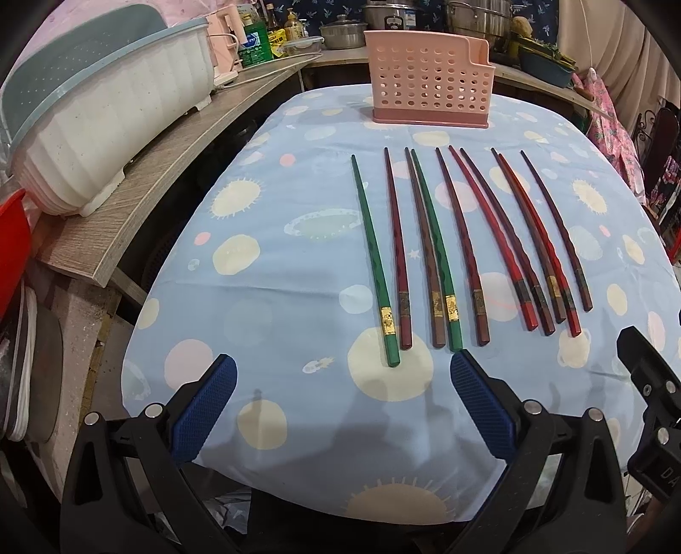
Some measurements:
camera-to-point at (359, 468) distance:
12.2 centimeters
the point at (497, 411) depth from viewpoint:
6.5 centimeters
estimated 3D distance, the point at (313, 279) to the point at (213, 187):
21.6 centimeters
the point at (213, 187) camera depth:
30.3 centimeters
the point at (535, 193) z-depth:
22.5 centimeters
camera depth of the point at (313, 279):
20.0 centimeters
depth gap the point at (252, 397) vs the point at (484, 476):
4.9 centimeters
